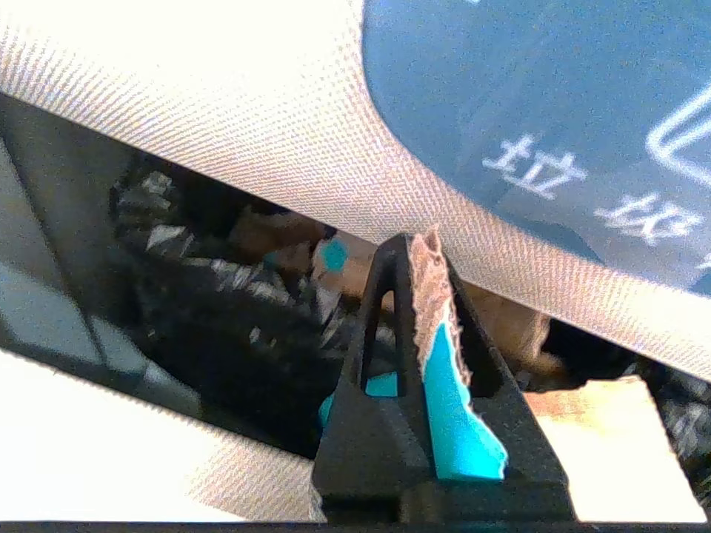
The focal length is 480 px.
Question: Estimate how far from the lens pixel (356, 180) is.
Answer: About 5.1 inches.

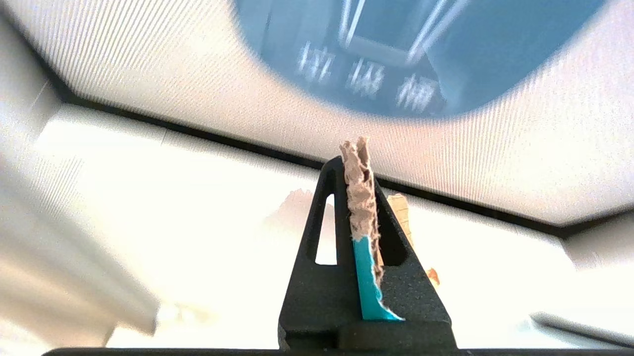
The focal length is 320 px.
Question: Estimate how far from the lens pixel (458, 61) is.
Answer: About 3.9 inches.

